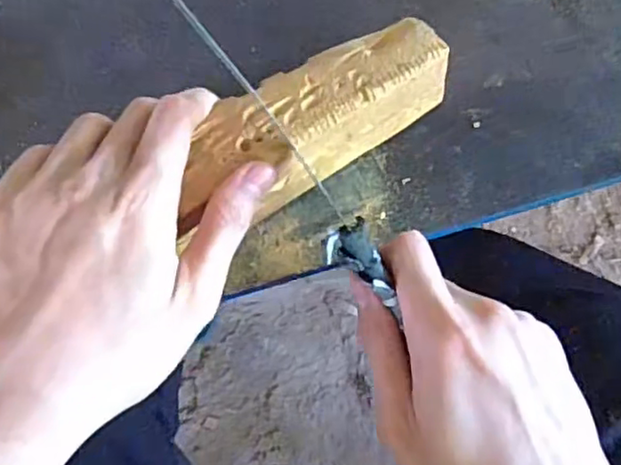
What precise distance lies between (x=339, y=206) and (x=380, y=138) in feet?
0.134

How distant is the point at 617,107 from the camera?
30.9 cm

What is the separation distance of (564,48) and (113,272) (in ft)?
0.849

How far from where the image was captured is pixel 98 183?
241 millimetres

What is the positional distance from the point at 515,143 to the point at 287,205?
123mm

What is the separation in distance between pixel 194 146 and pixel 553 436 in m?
0.188

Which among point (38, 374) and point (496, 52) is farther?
point (496, 52)

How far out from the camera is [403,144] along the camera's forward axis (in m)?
0.316

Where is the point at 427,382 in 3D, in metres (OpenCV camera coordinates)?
(0.047, 0.058, 0.246)

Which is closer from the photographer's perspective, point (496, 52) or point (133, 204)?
point (133, 204)

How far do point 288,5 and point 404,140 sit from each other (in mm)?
113

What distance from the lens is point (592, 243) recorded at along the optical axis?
1032mm

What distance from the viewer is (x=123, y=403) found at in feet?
0.780

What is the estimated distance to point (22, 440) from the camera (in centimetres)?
22.0

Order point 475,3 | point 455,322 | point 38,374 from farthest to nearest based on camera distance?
point 475,3 > point 455,322 > point 38,374

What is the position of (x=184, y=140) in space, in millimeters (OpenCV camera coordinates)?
(-51, -38, 253)

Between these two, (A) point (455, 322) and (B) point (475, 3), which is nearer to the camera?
(A) point (455, 322)

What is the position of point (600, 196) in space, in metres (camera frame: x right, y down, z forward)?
(0.517, -0.065, 1.065)

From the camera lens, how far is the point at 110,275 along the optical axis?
0.229 metres

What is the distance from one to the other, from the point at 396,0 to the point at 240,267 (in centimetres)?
18.0

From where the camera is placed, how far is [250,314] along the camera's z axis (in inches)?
41.20

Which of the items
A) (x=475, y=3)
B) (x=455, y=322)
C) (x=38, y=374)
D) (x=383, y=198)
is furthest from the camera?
(x=475, y=3)

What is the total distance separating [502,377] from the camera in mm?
243
